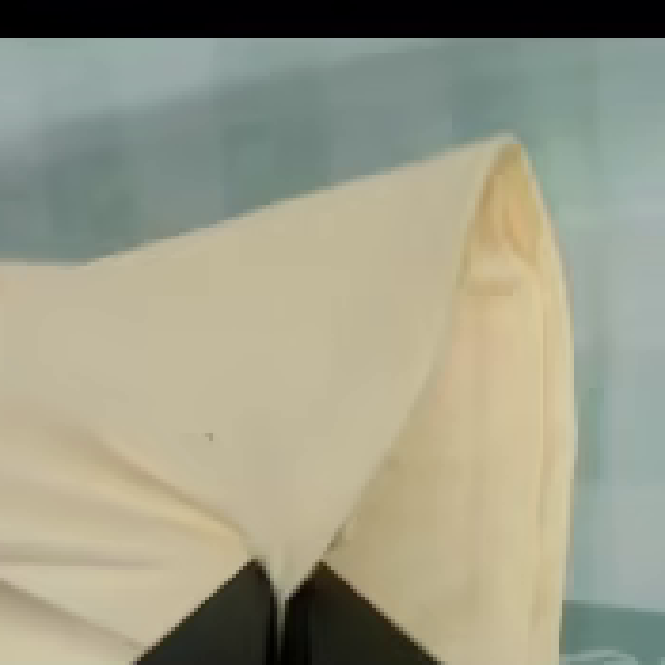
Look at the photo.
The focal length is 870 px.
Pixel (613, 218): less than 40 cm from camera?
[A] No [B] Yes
B
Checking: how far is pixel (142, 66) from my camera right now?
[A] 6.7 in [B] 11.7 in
B
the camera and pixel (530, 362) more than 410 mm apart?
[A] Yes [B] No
B
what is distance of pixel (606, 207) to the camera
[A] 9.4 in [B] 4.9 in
A
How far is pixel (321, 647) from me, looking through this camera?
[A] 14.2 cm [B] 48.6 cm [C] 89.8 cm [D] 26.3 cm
A
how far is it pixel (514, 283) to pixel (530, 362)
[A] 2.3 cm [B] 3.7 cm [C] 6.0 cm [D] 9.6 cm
A
